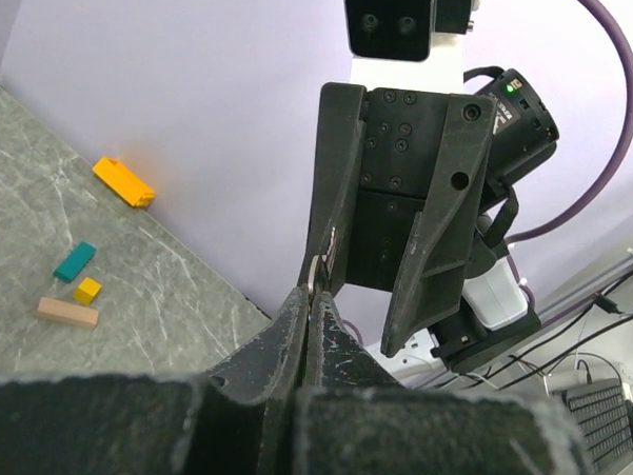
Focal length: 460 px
- ok so point [95, 47] and point [490, 292], which one is further away from the camera in this shot
- point [95, 47]
- Depth of point [530, 208] from the viewer?
- approx. 746 millimeters
- how far away is point [226, 55] from the camera in this shot
- approx. 738 millimeters
- Tell me how far into the scene point [240, 176] sits, measured from the camera.
- approx. 824 millimeters
